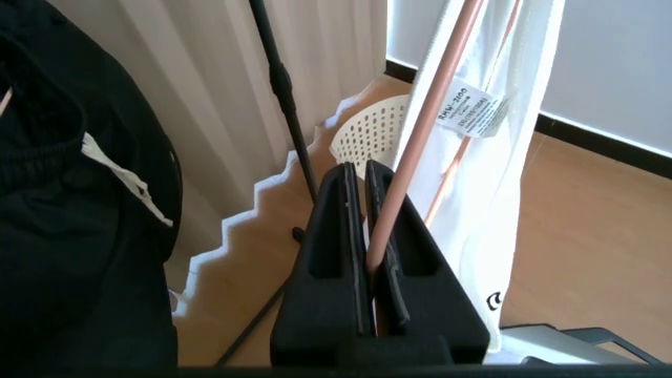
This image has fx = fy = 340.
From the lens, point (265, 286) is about 111.0 centimetres away.
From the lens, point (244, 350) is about 99.9 centimetres away.
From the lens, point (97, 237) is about 34.3 centimetres away.
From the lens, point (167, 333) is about 46.4 centimetres away.
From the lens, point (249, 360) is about 98.7 centimetres away.
